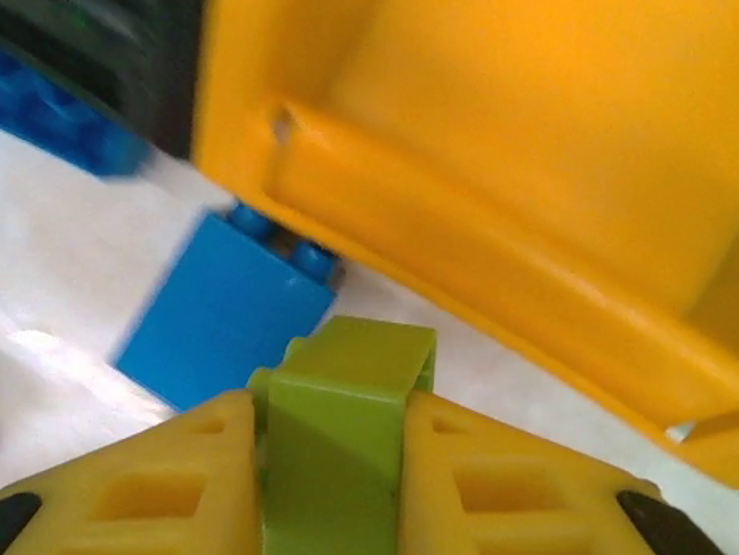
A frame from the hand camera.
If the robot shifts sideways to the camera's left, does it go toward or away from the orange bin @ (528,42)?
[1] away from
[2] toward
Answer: 1
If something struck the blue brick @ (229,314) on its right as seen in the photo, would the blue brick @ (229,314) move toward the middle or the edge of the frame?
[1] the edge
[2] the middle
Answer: 1
